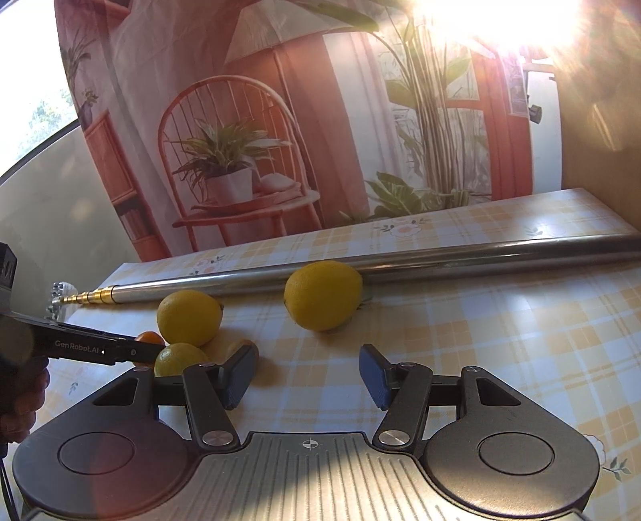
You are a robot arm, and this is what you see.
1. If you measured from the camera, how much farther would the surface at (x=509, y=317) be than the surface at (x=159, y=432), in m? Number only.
0.14
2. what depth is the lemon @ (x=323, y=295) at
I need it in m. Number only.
0.22
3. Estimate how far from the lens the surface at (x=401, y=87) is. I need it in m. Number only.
0.48
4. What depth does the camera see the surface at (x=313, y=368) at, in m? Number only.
0.21
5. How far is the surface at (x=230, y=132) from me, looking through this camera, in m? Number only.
0.63
